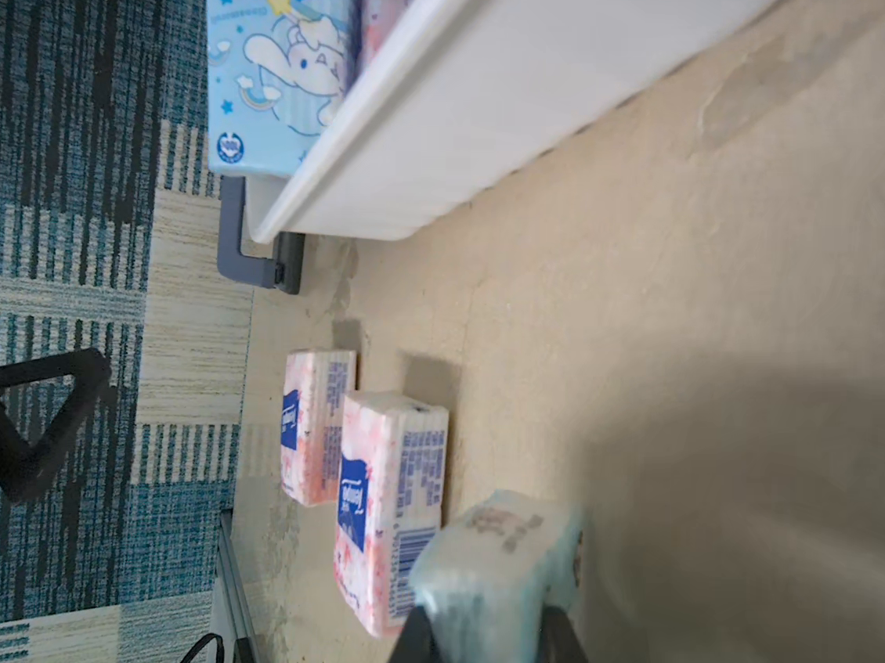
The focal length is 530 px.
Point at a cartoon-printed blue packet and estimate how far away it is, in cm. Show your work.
Pixel: (279, 7)
Endpoints: (207, 66), (352, 66)
Size in the image = 352 - 207 = 145 px
Physical size ≈ 5.5 cm
Distance = focal length × physical size / size in the image = 530 × 5.5 / 145 = 20.1 cm
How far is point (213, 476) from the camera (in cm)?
67.6
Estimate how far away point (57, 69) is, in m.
0.53
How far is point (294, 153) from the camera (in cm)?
20.9
